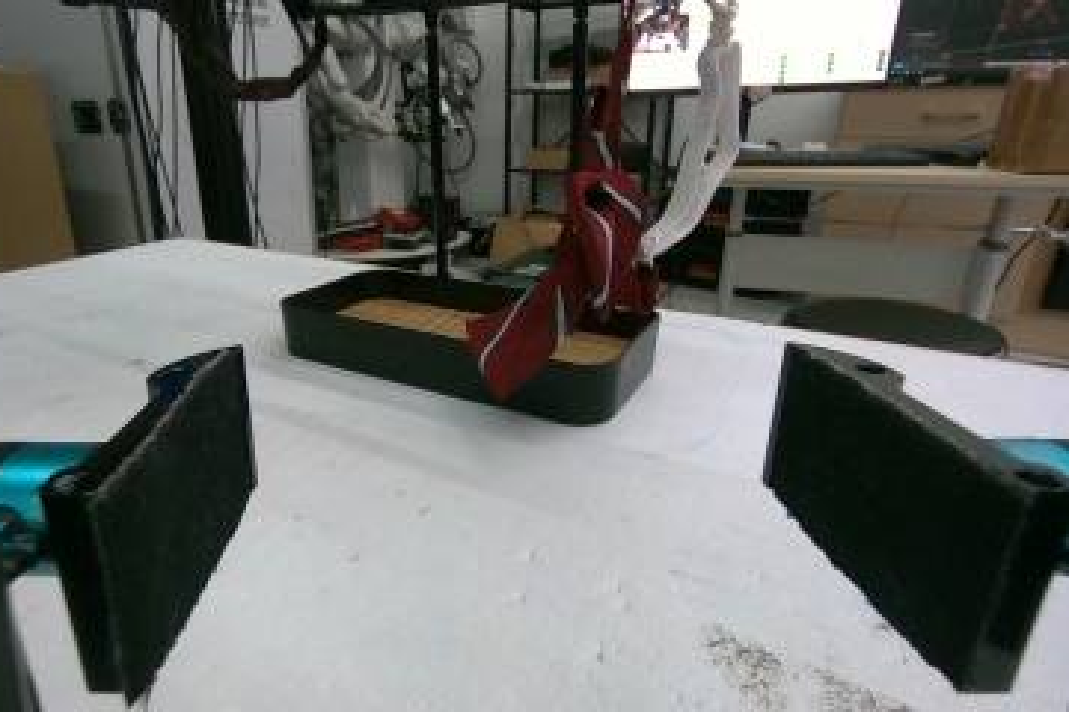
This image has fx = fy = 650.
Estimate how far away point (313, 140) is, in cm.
293.8
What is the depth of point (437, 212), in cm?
40.2
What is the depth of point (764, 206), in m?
2.301
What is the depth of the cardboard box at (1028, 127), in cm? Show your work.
Actual span ≈ 17.8 cm
Opposite edges: (1028, 69), (1028, 170)
Apparent span = 170 - 69 = 101 px
Distance from the camera = focal length * actual span / apparent span = 650 * 17.8 / 101 = 114.6 cm
